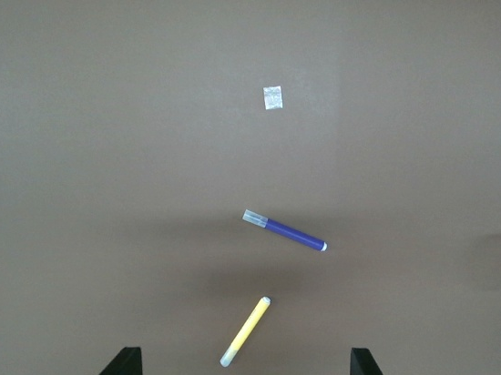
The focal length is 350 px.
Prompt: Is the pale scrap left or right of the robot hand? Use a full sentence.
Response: For alignment with the pale scrap, the direction of travel is right.

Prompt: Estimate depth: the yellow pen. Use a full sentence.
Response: The yellow pen has a depth from the camera of 550 mm.

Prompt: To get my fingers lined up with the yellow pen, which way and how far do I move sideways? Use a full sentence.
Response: The lateral offset of the yellow pen from the gripper fingertips is 27 mm to the left.

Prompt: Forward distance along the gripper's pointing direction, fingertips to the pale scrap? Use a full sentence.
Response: The forward offset of the pale scrap from the gripper's fingertips along the tool axis is 346 mm.

